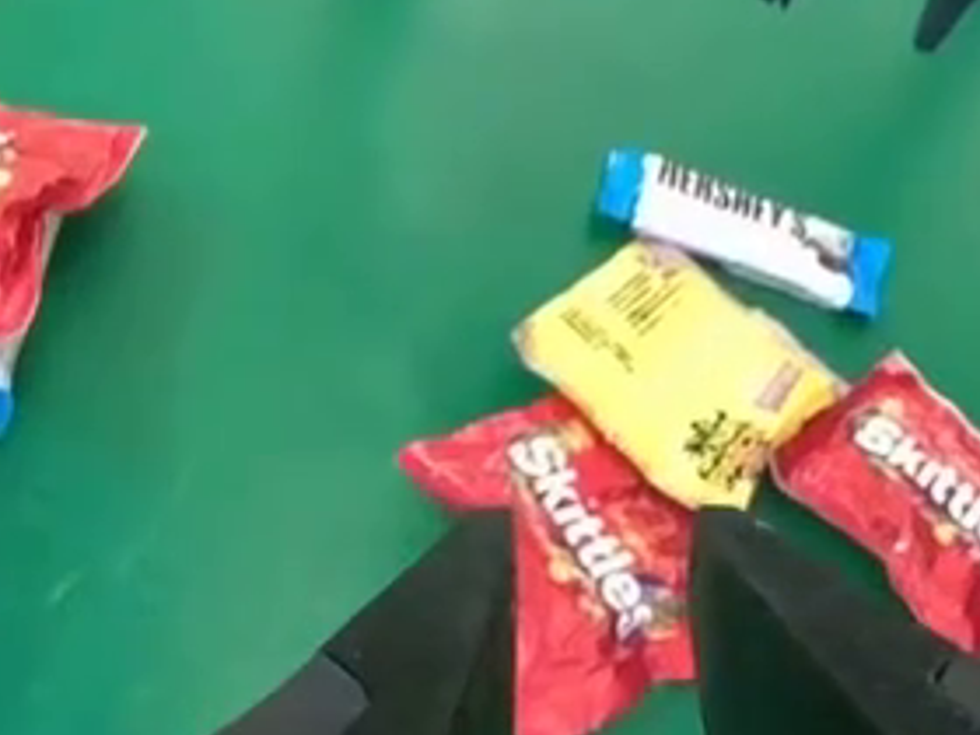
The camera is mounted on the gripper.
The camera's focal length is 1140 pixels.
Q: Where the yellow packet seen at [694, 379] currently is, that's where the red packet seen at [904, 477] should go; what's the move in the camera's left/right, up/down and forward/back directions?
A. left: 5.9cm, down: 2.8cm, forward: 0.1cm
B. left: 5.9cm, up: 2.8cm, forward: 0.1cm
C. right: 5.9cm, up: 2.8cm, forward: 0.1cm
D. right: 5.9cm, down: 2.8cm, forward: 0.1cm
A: B.
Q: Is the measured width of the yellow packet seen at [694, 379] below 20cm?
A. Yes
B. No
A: A.
